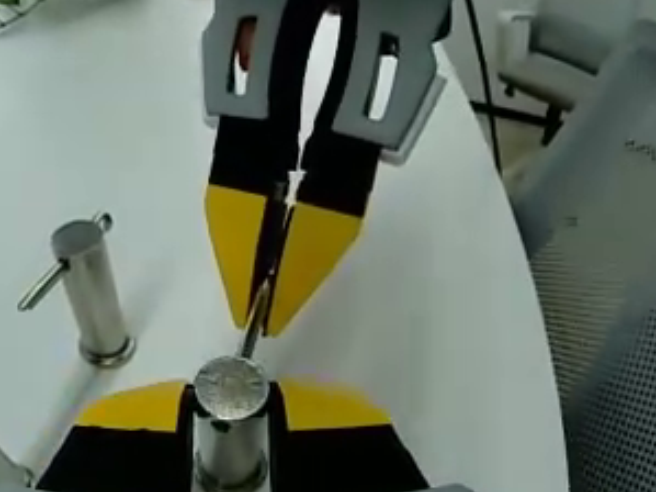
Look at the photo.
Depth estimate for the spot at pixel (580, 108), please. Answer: Depth: 28.0 cm.
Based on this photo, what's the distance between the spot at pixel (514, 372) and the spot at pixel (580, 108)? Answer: They're about 18.6 cm apart.
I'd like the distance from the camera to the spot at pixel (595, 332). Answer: 23.3 cm, roughly.
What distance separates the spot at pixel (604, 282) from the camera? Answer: Close to 24.0 cm.
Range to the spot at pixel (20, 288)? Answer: Somewhere near 19.6 cm.
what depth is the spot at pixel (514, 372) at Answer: Approximately 20.8 cm.
